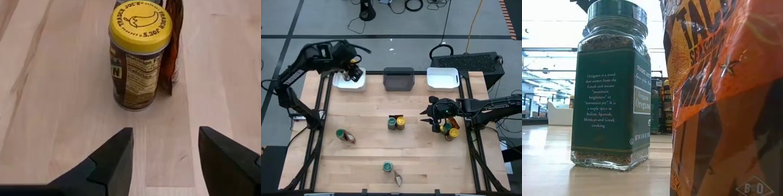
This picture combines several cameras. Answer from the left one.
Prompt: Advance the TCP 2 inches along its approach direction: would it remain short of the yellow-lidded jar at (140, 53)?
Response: Yes.

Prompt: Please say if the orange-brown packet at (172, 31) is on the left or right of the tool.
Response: Right.

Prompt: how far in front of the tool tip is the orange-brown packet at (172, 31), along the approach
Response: 3.6 inches.

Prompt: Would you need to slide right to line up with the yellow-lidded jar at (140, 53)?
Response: No.

